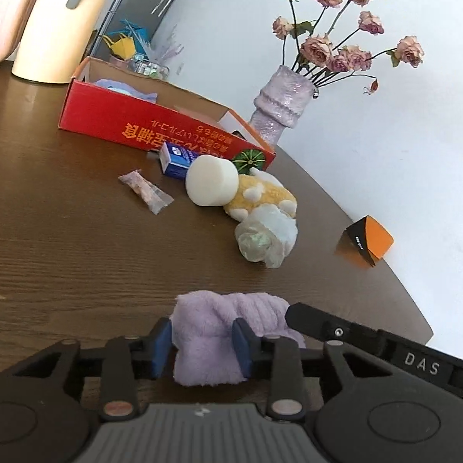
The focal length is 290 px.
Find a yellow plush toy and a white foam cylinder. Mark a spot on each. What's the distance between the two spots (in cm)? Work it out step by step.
Yellow plush toy: at (263, 194), depth ≈ 33.2 cm
White foam cylinder: at (211, 180), depth ≈ 31.8 cm
Offset across the image ≈ 6.3 cm
Depth offset = 33.2 − 31.8 = 1.4 cm
Distance = √(offset across the image² + depth offset²) = √(6.3² + 1.4²) = 6.5 cm
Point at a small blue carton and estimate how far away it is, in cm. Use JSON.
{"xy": [177, 159], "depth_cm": 34.8}
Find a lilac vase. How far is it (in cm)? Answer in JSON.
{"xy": [277, 103], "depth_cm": 67.7}
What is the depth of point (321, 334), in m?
0.148
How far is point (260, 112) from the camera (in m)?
0.718
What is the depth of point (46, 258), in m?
0.184
